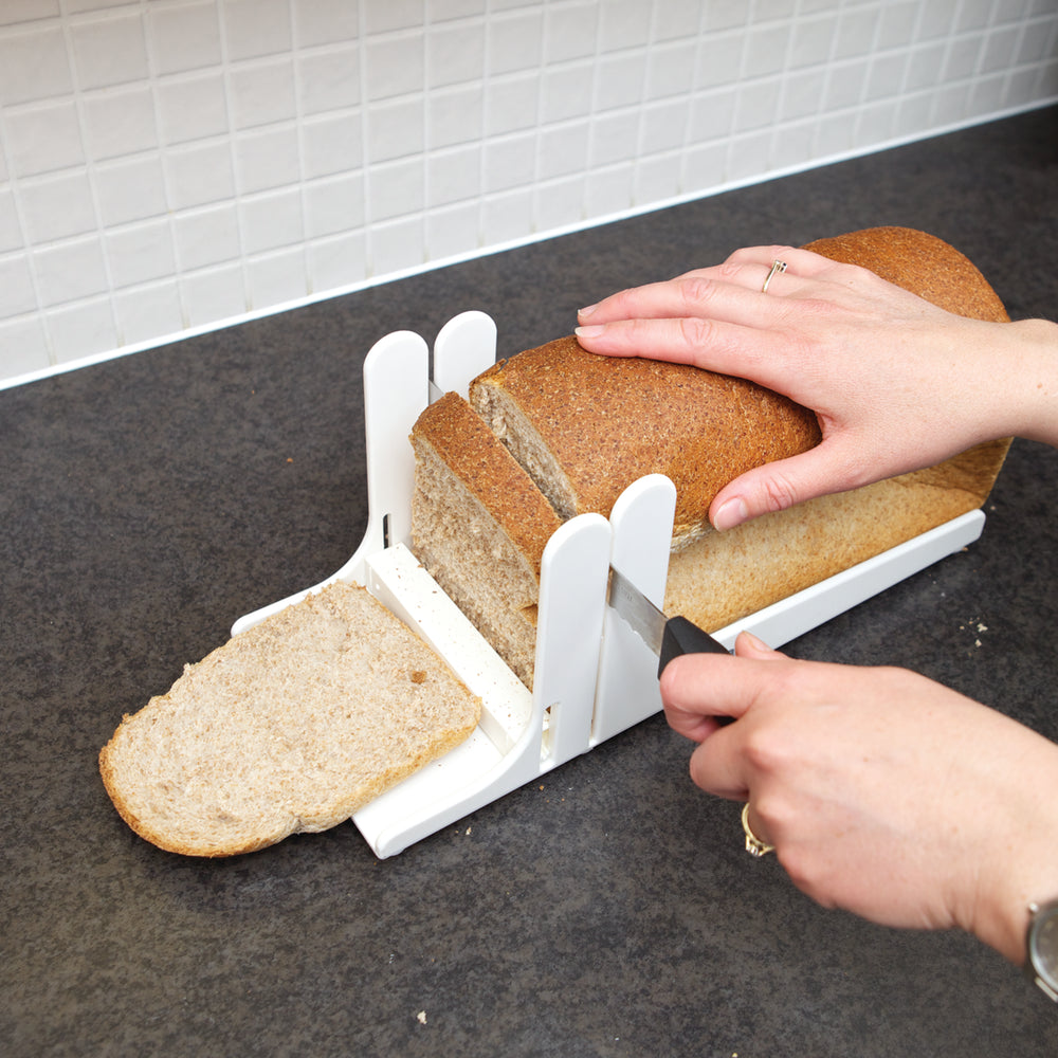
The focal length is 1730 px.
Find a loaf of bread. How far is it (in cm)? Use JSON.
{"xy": [674, 439], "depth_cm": 65.1}
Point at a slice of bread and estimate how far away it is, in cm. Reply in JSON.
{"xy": [287, 729], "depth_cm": 66.1}
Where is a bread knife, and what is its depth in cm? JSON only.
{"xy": [657, 623], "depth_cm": 62.8}
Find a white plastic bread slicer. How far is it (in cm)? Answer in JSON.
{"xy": [570, 603], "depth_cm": 63.4}
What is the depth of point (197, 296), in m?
0.907
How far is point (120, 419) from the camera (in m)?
0.857
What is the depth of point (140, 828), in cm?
63.8
